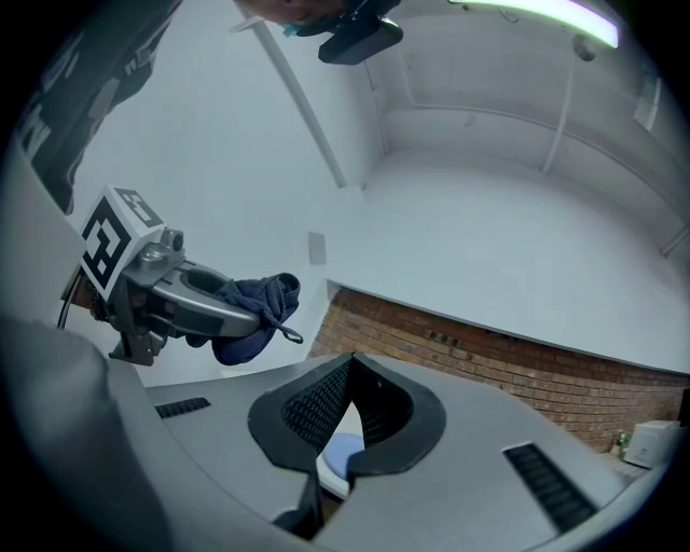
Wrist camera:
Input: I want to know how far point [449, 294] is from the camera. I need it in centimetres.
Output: It's 73.9 cm away.
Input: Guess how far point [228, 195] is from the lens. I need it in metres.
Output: Looks like 0.571 m.
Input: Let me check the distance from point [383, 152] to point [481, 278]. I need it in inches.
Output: It's about 59.5 in.
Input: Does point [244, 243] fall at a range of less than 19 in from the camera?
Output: Nope
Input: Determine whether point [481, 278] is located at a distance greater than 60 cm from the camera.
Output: Yep
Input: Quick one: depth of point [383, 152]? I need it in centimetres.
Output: About 143.6 cm.
